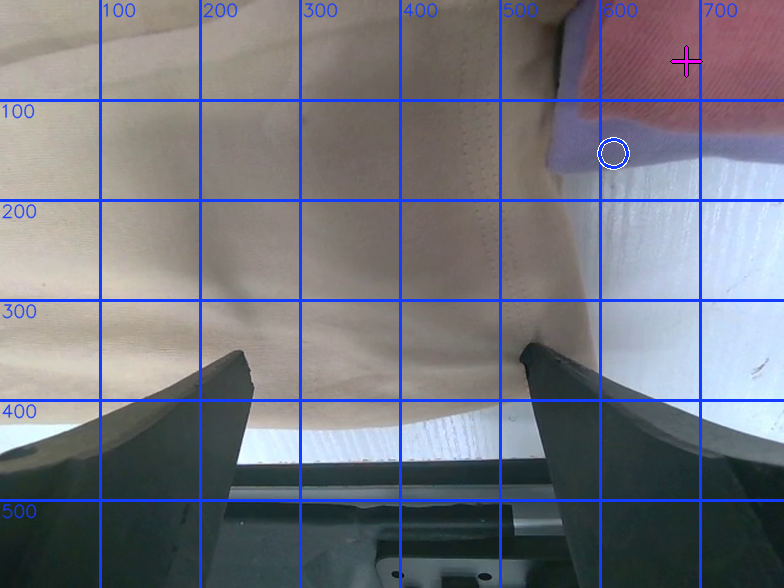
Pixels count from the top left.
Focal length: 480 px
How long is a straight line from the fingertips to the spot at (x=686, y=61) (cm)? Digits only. 10.6
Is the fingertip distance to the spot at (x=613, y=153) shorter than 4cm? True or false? False.
